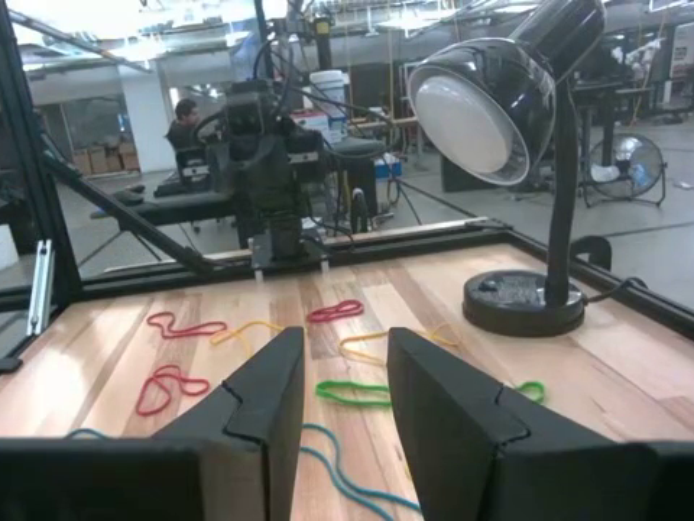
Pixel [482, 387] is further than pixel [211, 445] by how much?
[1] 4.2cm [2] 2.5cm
1
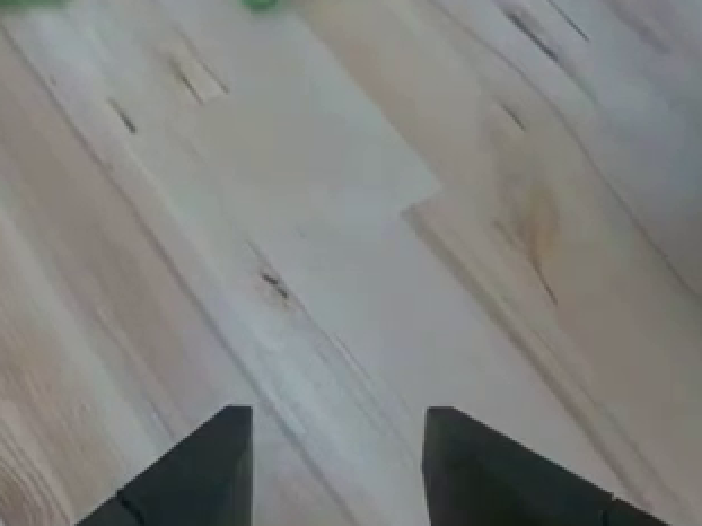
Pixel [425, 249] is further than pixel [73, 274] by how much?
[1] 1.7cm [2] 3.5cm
2
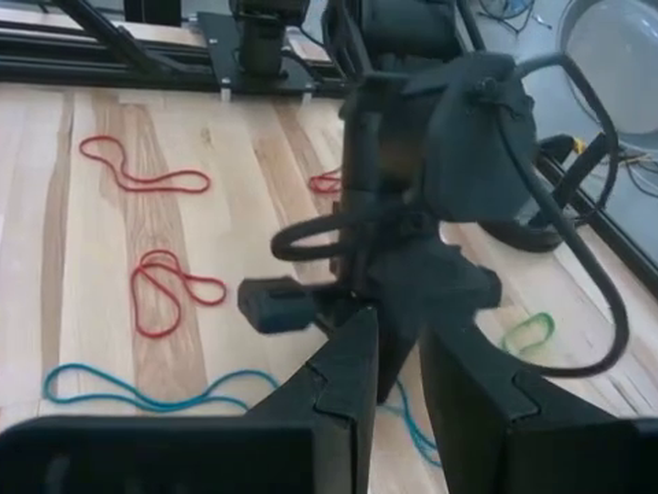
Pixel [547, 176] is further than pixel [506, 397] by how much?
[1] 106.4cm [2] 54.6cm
2
